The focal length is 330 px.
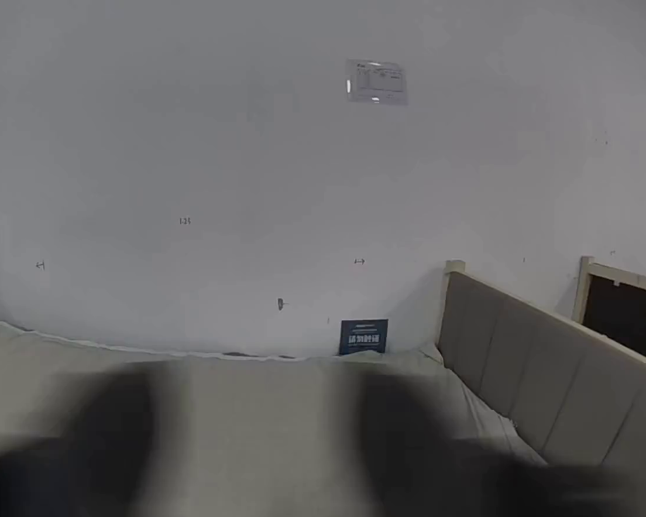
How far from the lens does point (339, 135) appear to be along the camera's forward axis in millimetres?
1083

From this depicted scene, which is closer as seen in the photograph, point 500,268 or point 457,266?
point 457,266

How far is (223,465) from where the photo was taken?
0.578m

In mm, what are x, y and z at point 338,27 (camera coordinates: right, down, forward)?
(92, -818, 1011)

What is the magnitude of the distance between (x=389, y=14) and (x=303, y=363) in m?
1.298

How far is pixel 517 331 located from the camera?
731mm

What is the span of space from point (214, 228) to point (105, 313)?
55.0 cm

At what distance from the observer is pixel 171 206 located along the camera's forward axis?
40.67 inches

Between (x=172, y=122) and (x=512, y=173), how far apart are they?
4.308ft

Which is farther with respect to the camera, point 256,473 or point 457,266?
point 457,266

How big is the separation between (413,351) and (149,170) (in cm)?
113.9

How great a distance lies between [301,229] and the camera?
1.119 metres

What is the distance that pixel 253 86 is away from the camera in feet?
3.296

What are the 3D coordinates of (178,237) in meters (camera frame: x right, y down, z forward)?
(-0.488, -0.067, 1.056)

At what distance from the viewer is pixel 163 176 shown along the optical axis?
3.312ft

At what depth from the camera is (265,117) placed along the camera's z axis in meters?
1.032

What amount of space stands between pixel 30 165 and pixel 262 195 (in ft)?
3.113

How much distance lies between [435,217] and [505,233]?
342mm

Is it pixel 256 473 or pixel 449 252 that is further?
pixel 449 252

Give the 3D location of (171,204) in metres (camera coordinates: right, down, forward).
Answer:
(-0.508, -0.181, 1.032)

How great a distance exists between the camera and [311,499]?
1.697 ft
